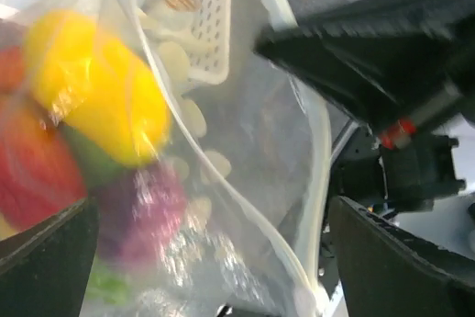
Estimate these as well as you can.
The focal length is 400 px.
In a per-half count of items, which half's total, right or left, does the mango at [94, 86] not add to?

right

Turned upside down by a half turn, would the image show the mango in its right half?

yes

